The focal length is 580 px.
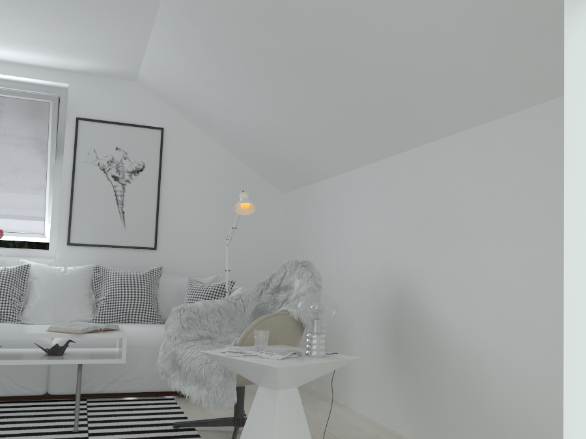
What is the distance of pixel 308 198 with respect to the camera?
4819mm

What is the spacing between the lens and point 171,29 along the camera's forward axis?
12.3ft

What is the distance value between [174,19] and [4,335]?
2094mm

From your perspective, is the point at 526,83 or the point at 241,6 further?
the point at 241,6

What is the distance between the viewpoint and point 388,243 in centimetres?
352

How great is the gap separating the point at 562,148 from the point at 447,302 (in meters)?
0.98

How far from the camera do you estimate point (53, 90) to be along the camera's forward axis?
491 cm

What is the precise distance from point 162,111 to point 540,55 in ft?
11.7

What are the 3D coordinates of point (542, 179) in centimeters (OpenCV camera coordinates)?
(102, -16, 237)

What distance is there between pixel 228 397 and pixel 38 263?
2596 millimetres

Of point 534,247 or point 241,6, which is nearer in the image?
point 534,247

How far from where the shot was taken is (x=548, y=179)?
7.68ft

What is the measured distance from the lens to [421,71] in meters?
2.67

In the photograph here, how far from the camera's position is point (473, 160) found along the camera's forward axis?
9.19 ft

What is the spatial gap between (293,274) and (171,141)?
2.17 m

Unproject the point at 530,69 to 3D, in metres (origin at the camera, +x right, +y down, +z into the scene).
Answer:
(0.93, -0.59, 2.28)

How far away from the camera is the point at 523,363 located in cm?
239

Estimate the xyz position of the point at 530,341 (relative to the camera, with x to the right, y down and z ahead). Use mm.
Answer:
(972, 502, 2366)

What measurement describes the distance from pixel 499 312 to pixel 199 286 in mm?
2384

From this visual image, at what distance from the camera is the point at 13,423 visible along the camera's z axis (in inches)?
123

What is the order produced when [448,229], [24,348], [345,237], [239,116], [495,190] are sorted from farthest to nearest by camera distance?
[239,116] → [345,237] → [24,348] → [448,229] → [495,190]

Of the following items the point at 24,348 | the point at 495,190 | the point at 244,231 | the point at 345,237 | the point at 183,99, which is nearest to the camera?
the point at 495,190
